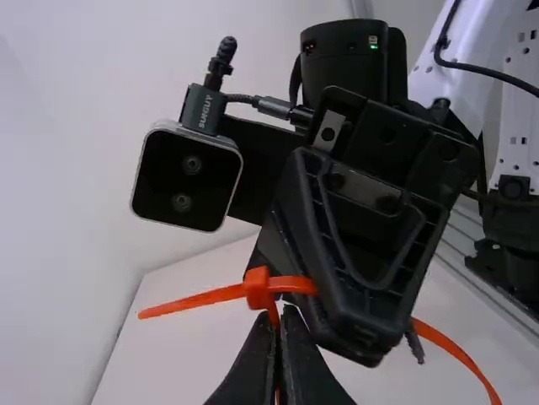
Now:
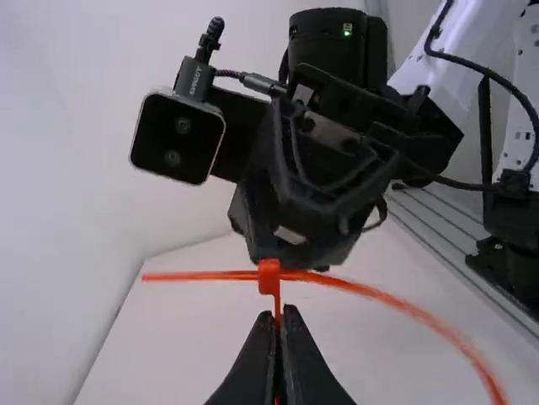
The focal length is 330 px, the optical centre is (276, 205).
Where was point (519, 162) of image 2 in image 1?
[516, 167]
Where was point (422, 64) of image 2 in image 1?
moved
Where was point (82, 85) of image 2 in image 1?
[70, 104]
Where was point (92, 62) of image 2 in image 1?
[79, 81]
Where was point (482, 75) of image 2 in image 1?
moved
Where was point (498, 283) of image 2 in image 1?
[498, 284]
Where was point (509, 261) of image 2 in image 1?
[508, 264]
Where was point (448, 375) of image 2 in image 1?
[454, 381]
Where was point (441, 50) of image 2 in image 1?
moved
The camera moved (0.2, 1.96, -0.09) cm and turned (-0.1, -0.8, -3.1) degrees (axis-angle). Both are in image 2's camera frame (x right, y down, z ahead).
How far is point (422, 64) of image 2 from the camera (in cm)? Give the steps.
Match in image 1: it moved, so can't triangulate
Depth by eye ≈ 28.1 cm
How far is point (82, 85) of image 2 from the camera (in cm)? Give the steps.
Match in image 1: (70, 104)
Lens distortion: small
With the camera's turn undone = (70, 104) rotated by (0.1, 0.8, 3.1) degrees = (82, 93)
Disparity in y = 93 − 85 = 8 px, too small to triangulate
Depth by eye ≈ 79.1 cm
